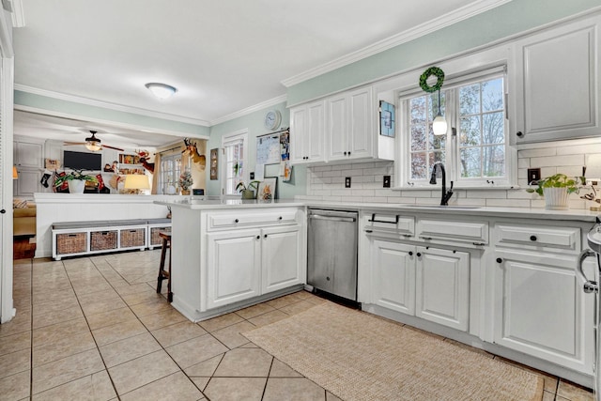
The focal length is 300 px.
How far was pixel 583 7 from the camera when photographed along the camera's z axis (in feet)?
6.37

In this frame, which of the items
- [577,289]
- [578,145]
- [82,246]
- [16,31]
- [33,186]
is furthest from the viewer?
[33,186]

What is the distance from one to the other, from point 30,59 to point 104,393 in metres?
3.80

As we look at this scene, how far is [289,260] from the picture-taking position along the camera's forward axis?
10.2ft

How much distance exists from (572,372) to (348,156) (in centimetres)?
230

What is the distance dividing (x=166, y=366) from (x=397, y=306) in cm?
173

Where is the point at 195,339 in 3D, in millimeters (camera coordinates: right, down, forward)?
(-765, 1015, 2189)

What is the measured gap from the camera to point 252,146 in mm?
5102

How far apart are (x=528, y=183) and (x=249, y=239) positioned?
7.47ft

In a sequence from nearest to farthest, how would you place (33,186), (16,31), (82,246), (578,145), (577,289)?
(577,289), (578,145), (16,31), (82,246), (33,186)

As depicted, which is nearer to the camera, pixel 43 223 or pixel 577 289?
pixel 577 289

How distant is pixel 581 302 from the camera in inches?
64.4

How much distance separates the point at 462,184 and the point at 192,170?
5.60 metres

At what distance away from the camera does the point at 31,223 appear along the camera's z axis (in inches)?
253

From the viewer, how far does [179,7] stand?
247 centimetres

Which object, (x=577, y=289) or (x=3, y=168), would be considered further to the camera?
(x=3, y=168)

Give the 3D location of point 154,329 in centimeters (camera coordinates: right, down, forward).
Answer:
(-114, 101, 235)

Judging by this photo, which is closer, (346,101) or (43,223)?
(346,101)

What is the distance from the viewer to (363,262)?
2695mm

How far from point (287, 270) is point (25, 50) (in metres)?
3.65

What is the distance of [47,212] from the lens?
15.6 feet

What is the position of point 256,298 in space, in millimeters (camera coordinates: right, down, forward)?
(-421, 943, 2893)

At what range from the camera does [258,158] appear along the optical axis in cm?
491
